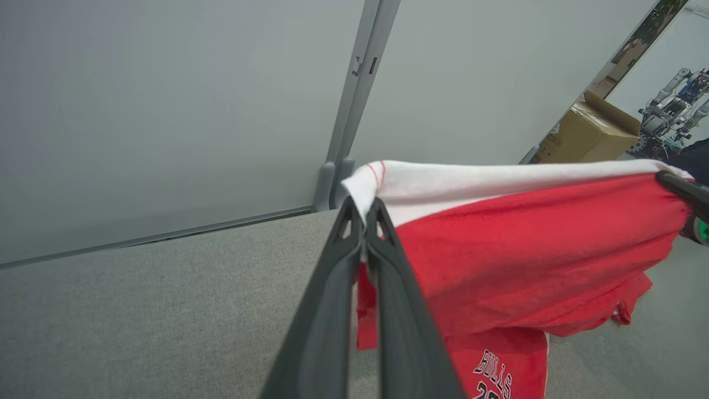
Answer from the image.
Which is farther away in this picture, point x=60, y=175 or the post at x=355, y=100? The post at x=355, y=100
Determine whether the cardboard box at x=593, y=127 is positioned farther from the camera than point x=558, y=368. Yep
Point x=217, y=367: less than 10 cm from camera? Nope
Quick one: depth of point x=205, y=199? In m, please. ~0.510 m
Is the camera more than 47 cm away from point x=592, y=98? Yep
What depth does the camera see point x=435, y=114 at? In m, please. ~0.627 m
